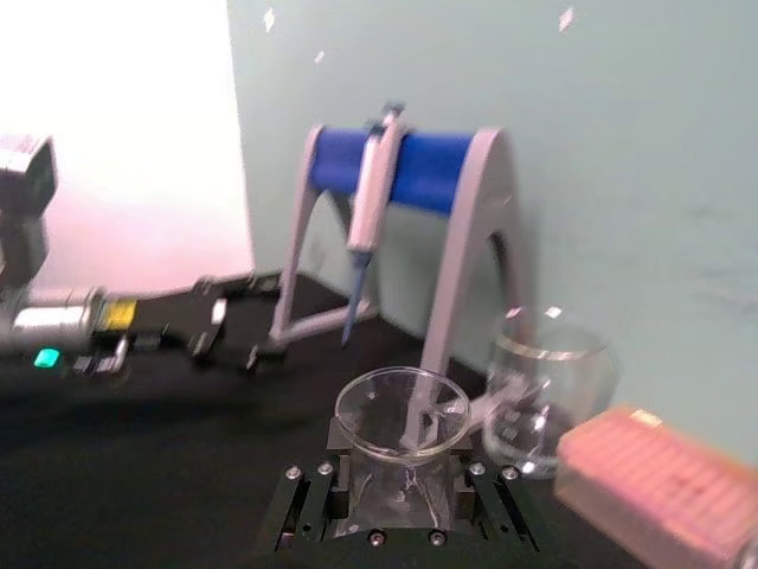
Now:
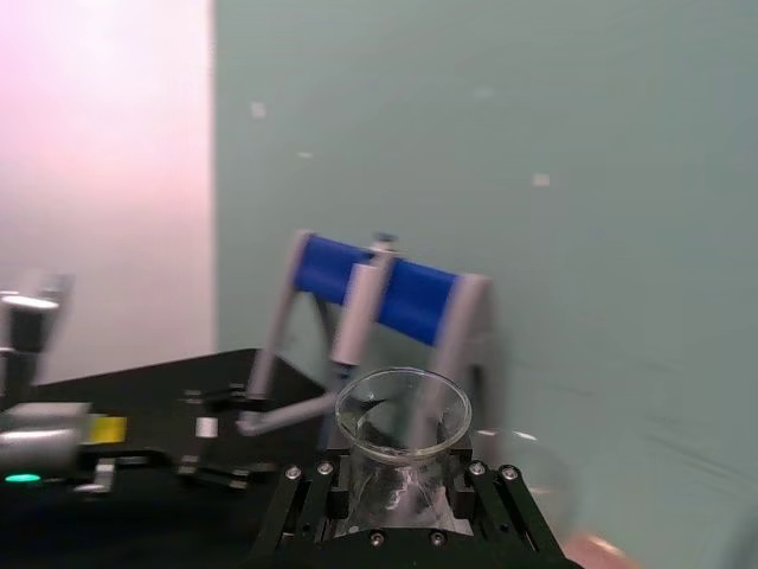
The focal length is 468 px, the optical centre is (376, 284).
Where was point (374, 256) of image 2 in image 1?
[384, 130]
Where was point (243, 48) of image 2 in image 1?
out of view
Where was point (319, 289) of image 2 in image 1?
[334, 183]
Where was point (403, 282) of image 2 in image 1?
[415, 154]
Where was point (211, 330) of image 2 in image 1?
[248, 254]
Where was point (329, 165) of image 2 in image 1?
[344, 59]
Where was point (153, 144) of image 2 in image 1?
[171, 68]
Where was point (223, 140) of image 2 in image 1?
[241, 58]
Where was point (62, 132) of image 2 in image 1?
[80, 60]
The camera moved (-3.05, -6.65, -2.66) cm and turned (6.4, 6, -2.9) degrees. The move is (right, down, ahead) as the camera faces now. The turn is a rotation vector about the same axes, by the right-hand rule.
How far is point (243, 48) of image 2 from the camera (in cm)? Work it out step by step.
In image 1: out of view, so can't triangulate
Estimated depth ≈ 90.1 cm
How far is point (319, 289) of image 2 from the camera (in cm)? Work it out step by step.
In image 1: (334, 183)
Lens distortion: small
Corrected for the turn = (334, 183) rotated by (-6.4, -6, 2.9) degrees = (289, 232)
Shift in y = 232 − 289 = -57 px
Pixels from centre = 232 − 284 = -52 px
Depth = (focal length × move down − pixels from centre × move ahead) / shift = (468 × (-6.65) − (-52) × (-2.66)) / (-57) = (-3112.2 − 138.32) / (-57) = -3250.52 / (-57) = 57.0 cm
